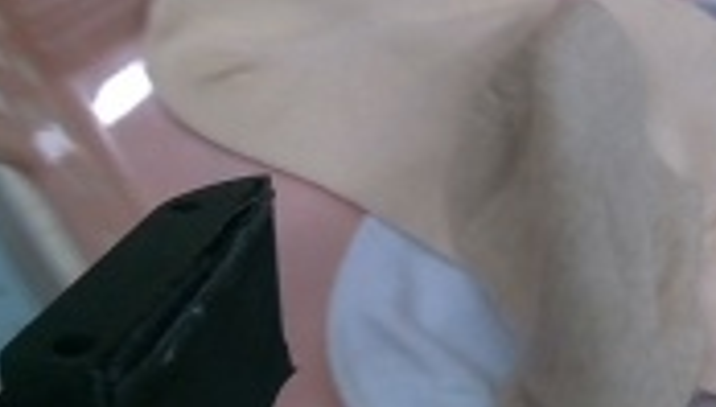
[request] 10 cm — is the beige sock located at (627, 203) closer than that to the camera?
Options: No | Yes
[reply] No
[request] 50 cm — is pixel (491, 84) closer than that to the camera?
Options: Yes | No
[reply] Yes
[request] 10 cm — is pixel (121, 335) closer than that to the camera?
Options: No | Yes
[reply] Yes
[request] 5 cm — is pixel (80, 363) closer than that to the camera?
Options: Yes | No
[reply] No
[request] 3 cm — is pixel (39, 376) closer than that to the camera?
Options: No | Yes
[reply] No
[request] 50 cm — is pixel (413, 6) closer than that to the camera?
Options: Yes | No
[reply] Yes
